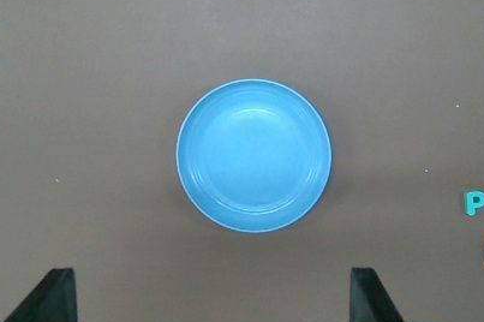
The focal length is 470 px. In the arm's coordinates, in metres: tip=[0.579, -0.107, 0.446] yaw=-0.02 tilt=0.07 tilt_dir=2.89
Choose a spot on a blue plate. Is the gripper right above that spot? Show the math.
Blue plate: at (255, 145)
Going straight down, the gripper lands at: (260, 125)
Offset right in the image ~ -0.008 m
Offset up in the image ~ -0.026 m
Image right, in the arm's axes = (cos(yaw), sin(yaw)) = (cos(-0.02), sin(-0.02)) = (1.000, -0.020)
Image up, in the arm's axes = (-sin(yaw), cos(yaw)) = (0.020, 1.000)
Move = offset right * image right + offset up * image up = -0.008 * (1.000, -0.020) + (-0.026) * (0.020, 1.000) = (-0.009, -0.026) m
Target = tip + move = (0.579, -0.107) + (-0.009, -0.026) = (0.570, -0.133) m
Distance to move = sqrt((-0.009)**2 + (-0.026)**2) = 0.028 m
Lined up (within 0.02 m)? 0.028 >= 0.02, so no
